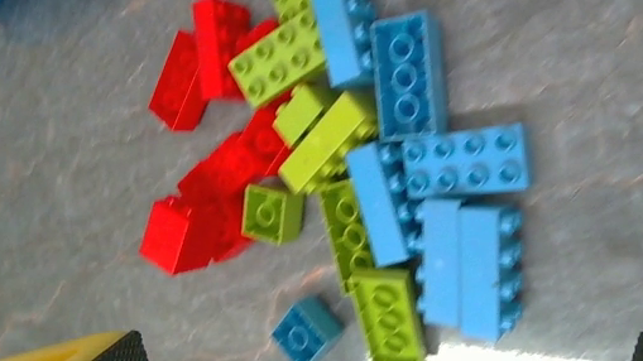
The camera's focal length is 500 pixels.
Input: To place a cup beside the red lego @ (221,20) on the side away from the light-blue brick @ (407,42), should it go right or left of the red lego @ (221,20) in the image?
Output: Left
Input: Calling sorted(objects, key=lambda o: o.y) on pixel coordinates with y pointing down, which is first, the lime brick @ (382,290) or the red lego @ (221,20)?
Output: The red lego
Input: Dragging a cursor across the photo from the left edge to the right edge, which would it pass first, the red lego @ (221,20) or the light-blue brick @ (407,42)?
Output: The red lego
